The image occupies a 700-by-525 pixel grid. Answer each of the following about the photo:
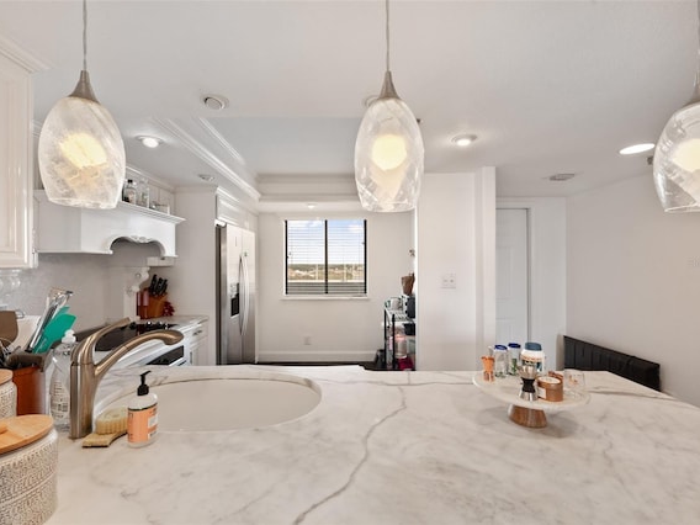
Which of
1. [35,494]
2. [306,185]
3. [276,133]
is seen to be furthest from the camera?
[306,185]

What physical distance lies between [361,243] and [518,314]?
217 centimetres

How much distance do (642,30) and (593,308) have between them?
2898 mm

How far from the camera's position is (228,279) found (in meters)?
3.08

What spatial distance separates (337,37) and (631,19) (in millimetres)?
949

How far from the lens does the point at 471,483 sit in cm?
66

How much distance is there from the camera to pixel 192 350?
2688 millimetres

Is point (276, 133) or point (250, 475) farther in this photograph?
point (276, 133)

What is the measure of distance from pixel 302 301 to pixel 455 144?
3078mm

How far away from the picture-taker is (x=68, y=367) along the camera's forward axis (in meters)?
0.80

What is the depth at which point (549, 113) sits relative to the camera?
5.50 feet

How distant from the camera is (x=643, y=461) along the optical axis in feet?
2.45

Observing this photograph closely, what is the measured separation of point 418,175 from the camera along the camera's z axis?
908mm

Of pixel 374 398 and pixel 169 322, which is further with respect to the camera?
pixel 169 322

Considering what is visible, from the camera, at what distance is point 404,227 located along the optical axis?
447 centimetres

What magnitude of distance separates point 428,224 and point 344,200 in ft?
3.73

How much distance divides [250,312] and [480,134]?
3.07 meters

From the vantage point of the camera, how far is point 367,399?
3.42 feet

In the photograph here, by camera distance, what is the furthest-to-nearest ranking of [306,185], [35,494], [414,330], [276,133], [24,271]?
[306,185]
[414,330]
[276,133]
[24,271]
[35,494]

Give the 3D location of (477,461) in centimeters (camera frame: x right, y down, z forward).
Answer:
(29, 46, 73)

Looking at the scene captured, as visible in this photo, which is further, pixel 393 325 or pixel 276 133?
pixel 393 325

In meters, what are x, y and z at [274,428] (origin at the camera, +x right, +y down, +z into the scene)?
(-0.21, 0.45, 0.84)

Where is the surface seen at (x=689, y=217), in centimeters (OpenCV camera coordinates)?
(247, -33, 238)
